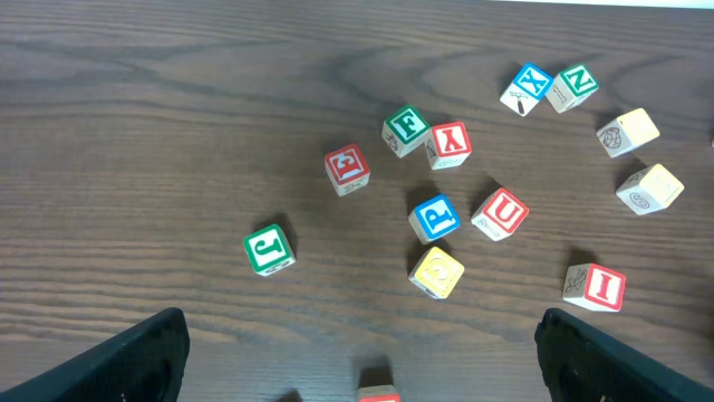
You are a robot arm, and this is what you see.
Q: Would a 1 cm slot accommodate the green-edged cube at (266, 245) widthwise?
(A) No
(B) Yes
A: A
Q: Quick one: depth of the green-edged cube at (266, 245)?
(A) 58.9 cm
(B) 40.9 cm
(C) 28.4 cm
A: C
